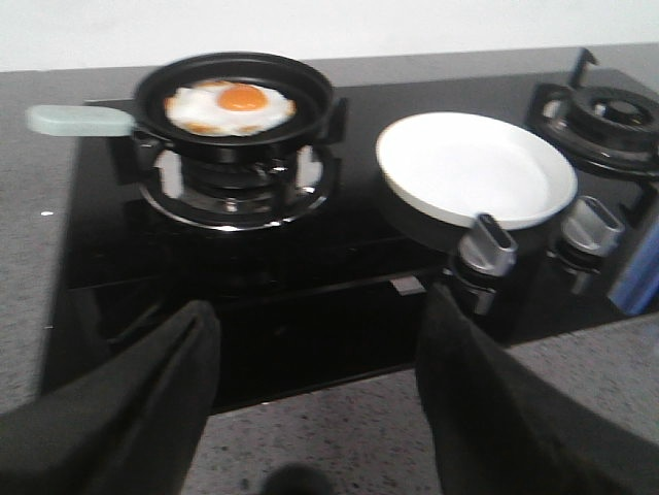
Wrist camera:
Question: Now determine: point (129, 451) or point (61, 173), which is farther from the camera?
Answer: point (61, 173)

Question: Estimate the distance between the camera and point (247, 118). Use centimeters. Digits only.
Answer: 41.9

Question: Is point (359, 78) at a shallower depth than point (462, 464)?
Answer: No.

Question: What's the spatial distance between point (462, 464) and point (247, 118) in centimeters? Digits only.
Answer: 36.3

Question: what is distance of point (501, 436) to the camera
Use centimeters. Digits only.
Answer: 8.0

